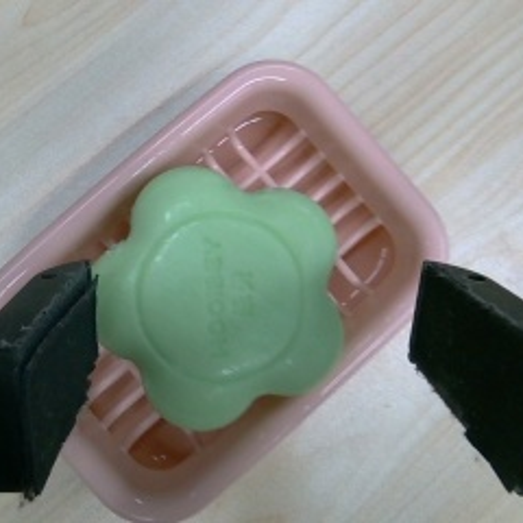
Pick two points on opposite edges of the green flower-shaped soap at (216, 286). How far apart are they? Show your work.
Real size ~ 6.1 cm
Opposite edges: (209, 171), (226, 423)
Apparent size = sqrt((226 - 209)**2 + (423 - 171)**2) = 253 px
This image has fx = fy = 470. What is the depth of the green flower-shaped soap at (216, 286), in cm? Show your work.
Distance from the camera = focal length * real size / apparent size = 470 * 6.1 / 253 = 11.3 cm
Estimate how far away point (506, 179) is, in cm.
16.6
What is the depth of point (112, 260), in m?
0.112
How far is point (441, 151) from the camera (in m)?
0.165
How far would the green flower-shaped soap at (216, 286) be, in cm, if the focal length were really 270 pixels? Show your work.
Distance from the camera = focal length * real size / apparent size = 270 * 6.1 / 253 = 6.5 cm
